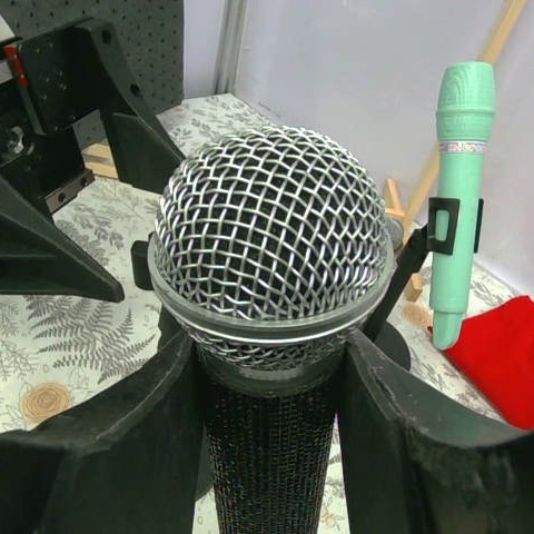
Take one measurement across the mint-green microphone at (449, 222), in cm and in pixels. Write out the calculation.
Actual span: about 22.8 cm
Opposite edges: (433, 340), (472, 62)
Span in the image = sqrt((472 - 433)^2 + (340 - 62)^2) = 281 px
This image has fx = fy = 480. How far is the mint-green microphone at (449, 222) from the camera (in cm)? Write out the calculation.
Depth = focal length * actual span / span in the image = 480 * 22.8 / 281 = 38.9 cm
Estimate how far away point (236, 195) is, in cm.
9.3
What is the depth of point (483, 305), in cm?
65.2
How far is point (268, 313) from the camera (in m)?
0.092
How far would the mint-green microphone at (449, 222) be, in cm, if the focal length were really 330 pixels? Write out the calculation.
Depth = focal length * actual span / span in the image = 330 * 22.8 / 281 = 26.8 cm
